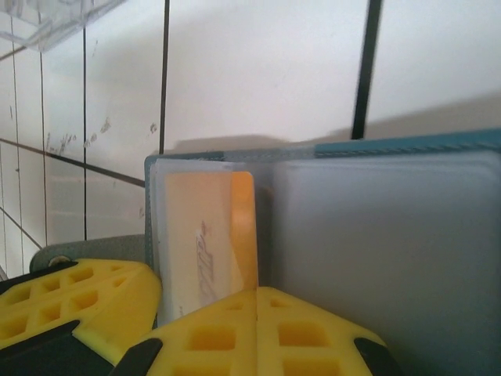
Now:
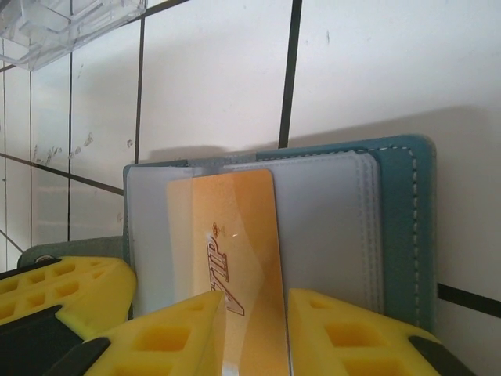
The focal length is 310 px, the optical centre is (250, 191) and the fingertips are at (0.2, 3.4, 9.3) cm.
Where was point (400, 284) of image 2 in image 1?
out of view
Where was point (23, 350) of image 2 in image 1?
[40, 371]
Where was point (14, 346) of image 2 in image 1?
[29, 368]
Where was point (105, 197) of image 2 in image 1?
[125, 189]
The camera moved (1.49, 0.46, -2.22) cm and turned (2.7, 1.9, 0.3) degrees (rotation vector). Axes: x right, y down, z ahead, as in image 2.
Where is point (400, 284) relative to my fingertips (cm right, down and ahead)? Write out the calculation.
Same point in image 1: out of view, so can't triangulate
Estimated depth ~ 7.6 cm
Right of the camera = (x - centre x) * depth / focal length = (400 - 250) * 7.6 / 310 = 3.7 cm
Down from the camera = (y - centre y) * depth / focal length = (284 - 191) * 7.6 / 310 = 2.3 cm
Offset = (right, down, depth) - fingertips = (3.7, 2.3, 7.6) - (0.2, 3.4, 9.3) = (3.5, -1.1, -1.7) cm
Between the fingers? maybe
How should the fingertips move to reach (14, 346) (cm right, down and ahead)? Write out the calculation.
Same point in image 1: (29, 368)
Lens distortion: small
Without the rotation = (29, 368) rotated by (-2.7, -1.9, -0.3) degrees = (7, 394)
Shift in y = 394 - 346 = 48 px
Pixels from centre = 394 - 191 = 203 px
Depth = (focal length * move down - pixels from centre * move ahead) / shift = (310 * 0.46 - 203 * (-2.22)) / 48 = (142.6 - (-450.66)) / 48 = 593.26 / 48 = 12.4 cm
Right of the camera = (x - centre x) * depth / focal length = (14 - 250) * 12.4 / 310 = -9.4 cm
Down from the camera = (y - centre y) * depth / focal length = (346 - 191) * 12.4 / 310 = 6.2 cm
Offset = (right, down, depth) - fingertips = (-9.4, 6.2, 12.4) - (0.2, 3.4, 9.3) = (-9.6, 2.8, 3.1) cm
Between the fingers? no
